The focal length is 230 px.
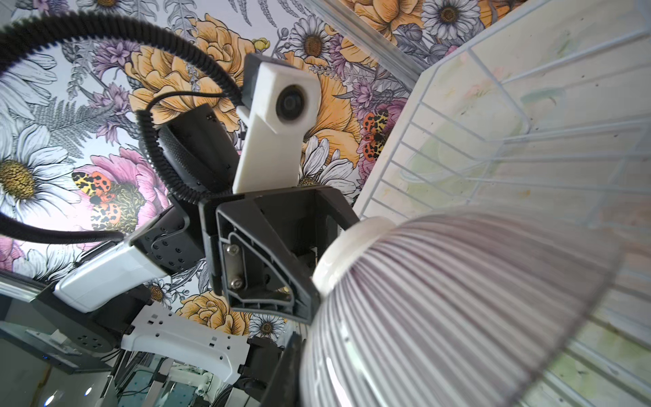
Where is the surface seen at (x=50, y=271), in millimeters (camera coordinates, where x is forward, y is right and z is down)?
(639, -758, 144)

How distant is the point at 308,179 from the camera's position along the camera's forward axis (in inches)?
27.98

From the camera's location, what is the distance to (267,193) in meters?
0.15

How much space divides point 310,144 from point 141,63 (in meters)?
0.48

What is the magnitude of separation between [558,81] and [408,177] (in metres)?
0.23

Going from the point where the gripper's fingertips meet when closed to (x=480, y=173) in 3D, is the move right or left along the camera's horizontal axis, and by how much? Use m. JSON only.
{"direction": "right", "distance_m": 0.215}

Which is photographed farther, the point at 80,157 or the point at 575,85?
the point at 80,157

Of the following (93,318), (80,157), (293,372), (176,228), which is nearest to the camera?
(293,372)

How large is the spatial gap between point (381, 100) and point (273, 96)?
0.67m

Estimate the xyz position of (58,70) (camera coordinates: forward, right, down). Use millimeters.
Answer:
(563, -644, -338)

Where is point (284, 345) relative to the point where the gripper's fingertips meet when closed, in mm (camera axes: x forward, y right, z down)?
(633, -110, 339)

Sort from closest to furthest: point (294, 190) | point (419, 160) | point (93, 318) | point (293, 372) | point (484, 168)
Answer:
point (293, 372), point (294, 190), point (484, 168), point (93, 318), point (419, 160)

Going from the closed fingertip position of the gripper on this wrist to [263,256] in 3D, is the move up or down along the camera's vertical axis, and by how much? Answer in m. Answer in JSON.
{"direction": "up", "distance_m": 0.031}

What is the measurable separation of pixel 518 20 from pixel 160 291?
1012mm

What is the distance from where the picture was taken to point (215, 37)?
60.5 centimetres

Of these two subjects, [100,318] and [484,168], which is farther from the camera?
[100,318]

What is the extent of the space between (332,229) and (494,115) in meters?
0.32

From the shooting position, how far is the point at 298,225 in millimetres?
172

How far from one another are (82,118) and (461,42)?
95.6 cm

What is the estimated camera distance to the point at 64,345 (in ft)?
1.14

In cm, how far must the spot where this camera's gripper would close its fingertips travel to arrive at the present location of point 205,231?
9.4

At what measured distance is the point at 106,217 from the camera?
25.13 inches

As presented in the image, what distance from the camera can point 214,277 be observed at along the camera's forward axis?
14.9cm

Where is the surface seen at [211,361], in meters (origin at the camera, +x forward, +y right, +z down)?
(0.388, -0.183, 0.232)

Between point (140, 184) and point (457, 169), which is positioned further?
point (140, 184)

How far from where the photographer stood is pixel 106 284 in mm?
294

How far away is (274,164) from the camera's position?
0.532 feet
